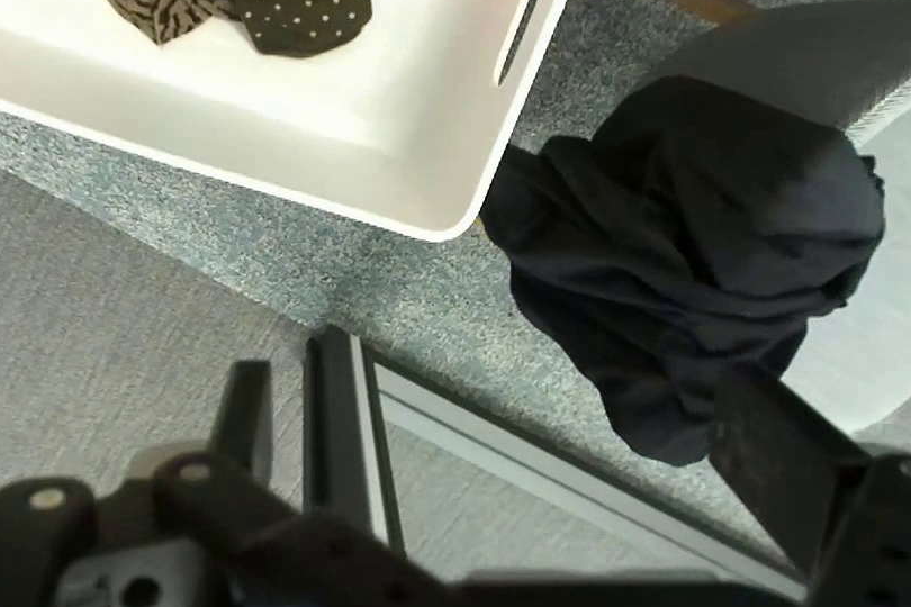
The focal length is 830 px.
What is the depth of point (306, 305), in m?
1.409
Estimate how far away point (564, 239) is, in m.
0.585
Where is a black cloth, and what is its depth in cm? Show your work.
Position in the image: (688, 225)
Edges: (562, 348), (785, 112)
Apparent size = sqrt((785 - 562)^2 + (348 - 112)^2) = 325 px
Actual size ≈ 21.5 cm
Depth = focal length * actual size / apparent size = 830 * 21.5 / 325 = 54.9 cm
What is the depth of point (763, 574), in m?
1.638
